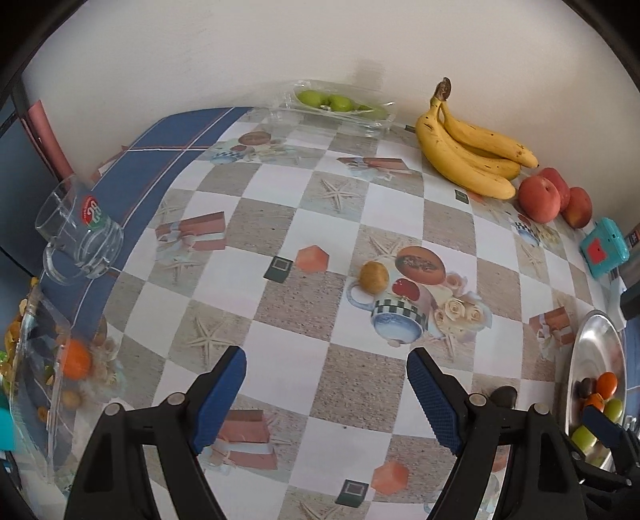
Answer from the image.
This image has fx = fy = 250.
The small yellow-brown fruit at (x=373, y=276) to point (x=153, y=320), how far? Reply in plain English.
Answer:
I get 21.0 cm.
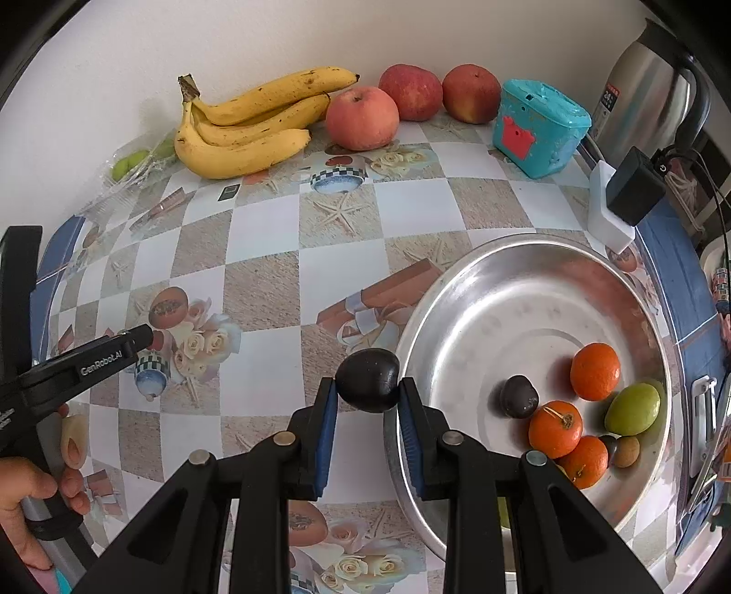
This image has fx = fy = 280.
The dark avocado-like fruit at (x=369, y=386) to the large steel bowl at (x=498, y=293), how far? Reply in plain English.
Answer:
I get 12.5 cm.
